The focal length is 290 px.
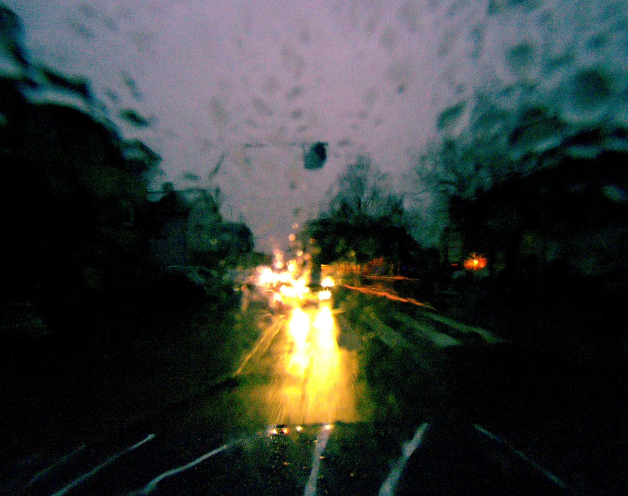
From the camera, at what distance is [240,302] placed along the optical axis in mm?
15842

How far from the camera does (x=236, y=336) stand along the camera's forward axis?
7656mm

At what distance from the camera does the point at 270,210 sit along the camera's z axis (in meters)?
11.0

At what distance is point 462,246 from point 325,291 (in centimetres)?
3819

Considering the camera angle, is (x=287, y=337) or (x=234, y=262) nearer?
(x=287, y=337)

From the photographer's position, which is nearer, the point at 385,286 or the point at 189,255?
the point at 385,286

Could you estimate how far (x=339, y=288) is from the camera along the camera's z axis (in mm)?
25708

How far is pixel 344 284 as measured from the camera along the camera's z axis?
2939 cm

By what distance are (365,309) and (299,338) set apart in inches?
199

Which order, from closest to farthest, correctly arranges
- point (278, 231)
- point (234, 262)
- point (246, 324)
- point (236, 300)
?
point (246, 324), point (278, 231), point (236, 300), point (234, 262)

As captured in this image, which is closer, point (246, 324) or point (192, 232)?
point (246, 324)

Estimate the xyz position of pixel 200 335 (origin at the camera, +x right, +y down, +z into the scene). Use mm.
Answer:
(-3035, 2335, 7769)

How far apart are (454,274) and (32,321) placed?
2780 centimetres

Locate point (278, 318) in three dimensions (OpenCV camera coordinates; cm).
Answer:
(-128, 259, 1061)

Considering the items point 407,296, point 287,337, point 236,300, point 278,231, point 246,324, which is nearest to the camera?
point 287,337

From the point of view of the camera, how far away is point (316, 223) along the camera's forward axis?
223 ft

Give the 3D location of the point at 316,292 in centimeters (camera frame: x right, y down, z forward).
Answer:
(17, 238, 1536)

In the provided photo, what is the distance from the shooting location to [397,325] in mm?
8073

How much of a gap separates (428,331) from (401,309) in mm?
4406

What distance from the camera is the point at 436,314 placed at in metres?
9.90

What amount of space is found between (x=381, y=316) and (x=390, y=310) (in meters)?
1.38

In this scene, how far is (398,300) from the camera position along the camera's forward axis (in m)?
14.4

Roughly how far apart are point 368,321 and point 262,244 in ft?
15.5
